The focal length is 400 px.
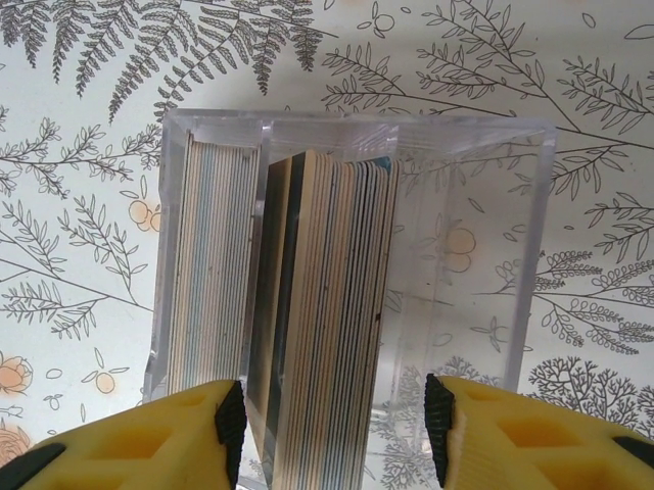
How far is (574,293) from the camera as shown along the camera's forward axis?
0.143 metres

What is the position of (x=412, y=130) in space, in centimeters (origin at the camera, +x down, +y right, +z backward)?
(-4.2, 3.0, -14.8)

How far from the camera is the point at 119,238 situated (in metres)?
0.169

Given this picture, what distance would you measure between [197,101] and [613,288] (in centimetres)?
17.2

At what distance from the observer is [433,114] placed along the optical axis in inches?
5.77

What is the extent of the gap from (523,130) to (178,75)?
0.443 feet

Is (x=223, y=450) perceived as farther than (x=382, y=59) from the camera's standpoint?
No

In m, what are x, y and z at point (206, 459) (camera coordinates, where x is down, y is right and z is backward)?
(0.037, -0.021, -0.068)

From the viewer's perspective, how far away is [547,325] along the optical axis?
0.145 metres

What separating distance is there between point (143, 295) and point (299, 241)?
0.115 meters

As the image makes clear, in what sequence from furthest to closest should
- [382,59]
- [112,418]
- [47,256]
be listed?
1. [47,256]
2. [382,59]
3. [112,418]

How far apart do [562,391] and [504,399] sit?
9.1 cm

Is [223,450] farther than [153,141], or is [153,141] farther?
[153,141]

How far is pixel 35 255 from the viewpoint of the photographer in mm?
176

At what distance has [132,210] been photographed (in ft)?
0.548

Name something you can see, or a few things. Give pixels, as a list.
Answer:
- clear box (480, 255)

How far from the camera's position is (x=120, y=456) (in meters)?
0.068

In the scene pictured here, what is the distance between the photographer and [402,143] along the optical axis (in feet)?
0.489
